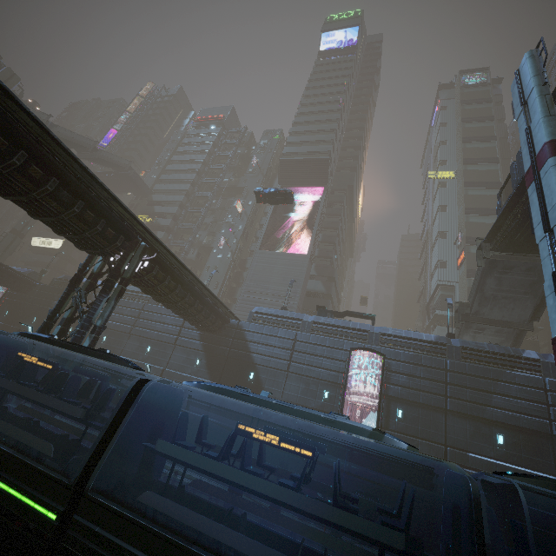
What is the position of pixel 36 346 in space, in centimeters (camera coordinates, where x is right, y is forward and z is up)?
(-1276, 1466, -360)

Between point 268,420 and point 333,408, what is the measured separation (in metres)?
5.30

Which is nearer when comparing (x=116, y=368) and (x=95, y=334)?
(x=95, y=334)

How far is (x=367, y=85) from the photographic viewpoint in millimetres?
65500

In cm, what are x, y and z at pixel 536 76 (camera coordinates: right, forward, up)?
(1405, 1511, 1093)

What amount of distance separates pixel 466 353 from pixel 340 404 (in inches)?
419

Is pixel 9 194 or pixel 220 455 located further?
pixel 9 194

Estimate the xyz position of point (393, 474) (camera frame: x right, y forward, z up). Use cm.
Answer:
(785, 1881, -1332)

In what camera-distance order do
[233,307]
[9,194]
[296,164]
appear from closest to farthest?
1. [9,194]
2. [233,307]
3. [296,164]

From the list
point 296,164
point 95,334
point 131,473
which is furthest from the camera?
point 296,164

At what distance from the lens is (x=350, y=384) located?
72.8 feet

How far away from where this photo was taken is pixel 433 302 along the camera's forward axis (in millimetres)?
47969

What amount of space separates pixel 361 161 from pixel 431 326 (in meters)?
37.4

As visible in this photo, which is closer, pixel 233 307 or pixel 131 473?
pixel 131 473

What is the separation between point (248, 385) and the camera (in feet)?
79.9

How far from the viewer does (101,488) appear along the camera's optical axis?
670 cm

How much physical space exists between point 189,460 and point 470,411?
68.6 feet

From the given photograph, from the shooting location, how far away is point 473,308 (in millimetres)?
25250

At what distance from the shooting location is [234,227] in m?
51.6

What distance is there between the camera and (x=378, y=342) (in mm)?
23625

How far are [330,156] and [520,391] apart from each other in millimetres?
42961

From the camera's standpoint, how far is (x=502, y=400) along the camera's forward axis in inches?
760

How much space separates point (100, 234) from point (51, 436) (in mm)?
9137
